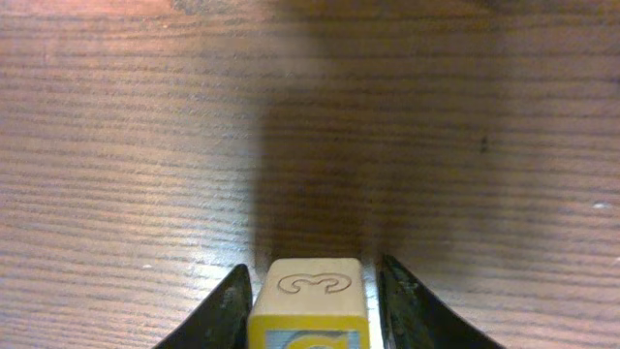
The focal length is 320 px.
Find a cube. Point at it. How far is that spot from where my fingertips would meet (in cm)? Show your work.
Where the fingertips would meet: at (306, 288), depth ≈ 9.5 cm
Cube: at (308, 314), depth ≈ 7.1 cm
Ahead = object depth - fingertip depth = 7.1 - 9.5 = -2.4 cm
Right of the fingertips ≈ 0.1 cm
Down from the fingertips ≈ -0.3 cm
Total distance = sqrt(ahead^2 + right^2 + down^2) = sqrt((-2.4)^2 + 0.1^2 + (-0.3)^2) = 2.4 cm
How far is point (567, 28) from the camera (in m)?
0.085
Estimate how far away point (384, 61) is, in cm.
9.2
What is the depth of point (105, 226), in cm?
11.0
